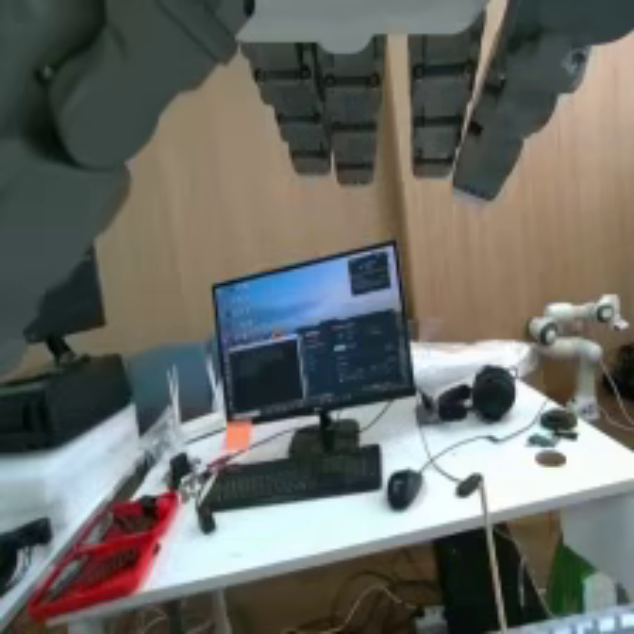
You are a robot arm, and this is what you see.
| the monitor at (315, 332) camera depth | 1.09 meters. |
